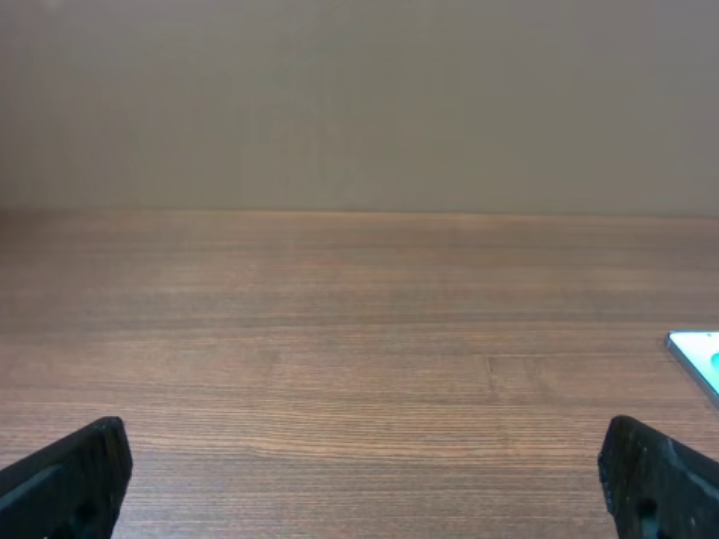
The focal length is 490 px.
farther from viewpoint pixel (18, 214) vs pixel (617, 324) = pixel (18, 214)
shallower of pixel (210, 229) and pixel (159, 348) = pixel (159, 348)
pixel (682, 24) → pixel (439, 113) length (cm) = 26.9
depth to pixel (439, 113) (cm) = 56.7
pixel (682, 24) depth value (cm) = 50.5
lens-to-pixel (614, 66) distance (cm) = 52.9
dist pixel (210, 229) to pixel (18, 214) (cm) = 27.0
